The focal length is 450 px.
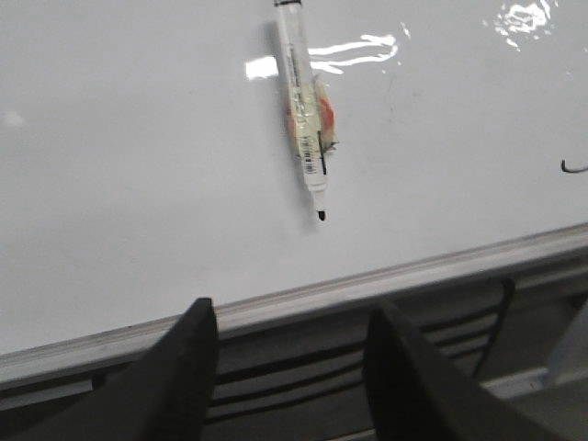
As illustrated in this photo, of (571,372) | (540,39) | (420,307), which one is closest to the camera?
(540,39)

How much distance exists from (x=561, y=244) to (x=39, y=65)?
0.373m

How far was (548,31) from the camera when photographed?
0.997ft

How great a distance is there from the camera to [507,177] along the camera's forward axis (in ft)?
1.072

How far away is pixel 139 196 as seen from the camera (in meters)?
0.288

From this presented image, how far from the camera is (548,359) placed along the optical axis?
25.68 inches

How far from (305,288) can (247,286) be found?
0.137 ft

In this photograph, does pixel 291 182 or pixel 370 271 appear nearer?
pixel 291 182

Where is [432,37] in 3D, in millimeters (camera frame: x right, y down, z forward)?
(89, -106, 293)

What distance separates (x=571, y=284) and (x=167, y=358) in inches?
20.48

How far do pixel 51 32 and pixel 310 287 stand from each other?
0.227 meters

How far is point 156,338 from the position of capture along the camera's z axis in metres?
0.311

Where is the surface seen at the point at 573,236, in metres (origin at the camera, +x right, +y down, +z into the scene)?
(0.210, 0.026, 0.345)

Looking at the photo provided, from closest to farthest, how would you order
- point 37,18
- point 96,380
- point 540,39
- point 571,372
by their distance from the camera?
point 37,18
point 540,39
point 96,380
point 571,372

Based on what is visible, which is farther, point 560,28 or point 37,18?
point 560,28

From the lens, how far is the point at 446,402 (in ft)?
0.235

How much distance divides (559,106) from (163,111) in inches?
10.56

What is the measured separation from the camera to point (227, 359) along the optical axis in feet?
1.376

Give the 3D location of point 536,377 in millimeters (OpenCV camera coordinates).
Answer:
(357, 259, 677)

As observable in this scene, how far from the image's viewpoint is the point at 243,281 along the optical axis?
1.032 ft

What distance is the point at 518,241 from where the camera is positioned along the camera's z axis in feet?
1.121

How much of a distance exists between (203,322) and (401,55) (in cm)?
24.5

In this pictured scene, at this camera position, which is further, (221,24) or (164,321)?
(164,321)
